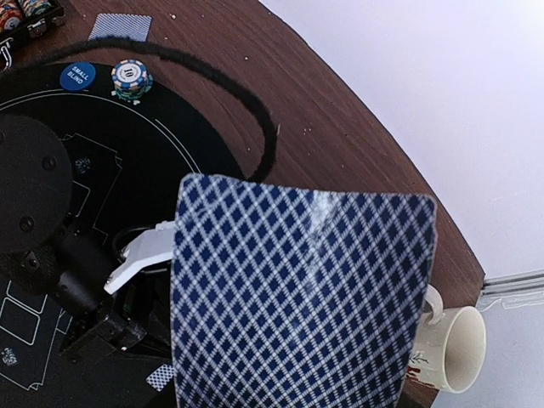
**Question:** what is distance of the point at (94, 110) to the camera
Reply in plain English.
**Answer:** From where the picture was taken, the point at (94, 110) is about 11.0 inches away.

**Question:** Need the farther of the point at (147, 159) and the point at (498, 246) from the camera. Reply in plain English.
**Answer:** In this photo, of the point at (147, 159) and the point at (498, 246), the more distant one is the point at (498, 246).

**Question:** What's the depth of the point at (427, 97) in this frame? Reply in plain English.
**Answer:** The photo places the point at (427, 97) at a depth of 15.5 inches.

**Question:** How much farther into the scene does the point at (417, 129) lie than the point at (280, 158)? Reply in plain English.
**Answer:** Measured from the camera, the point at (417, 129) sits behind the point at (280, 158) by 3.0 inches.

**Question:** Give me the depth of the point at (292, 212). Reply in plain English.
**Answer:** The photo places the point at (292, 212) at a depth of 2.4 inches.

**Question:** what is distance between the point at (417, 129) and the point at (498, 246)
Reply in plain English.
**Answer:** Taking depth into account, the point at (417, 129) and the point at (498, 246) are 11.3 inches apart.

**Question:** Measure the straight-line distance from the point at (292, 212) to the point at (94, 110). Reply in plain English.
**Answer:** The direct distance between the point at (292, 212) and the point at (94, 110) works out to 12.7 inches.

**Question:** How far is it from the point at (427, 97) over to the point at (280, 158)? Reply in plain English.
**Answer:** From the point at (427, 97) to the point at (280, 158) it is 10.2 inches.

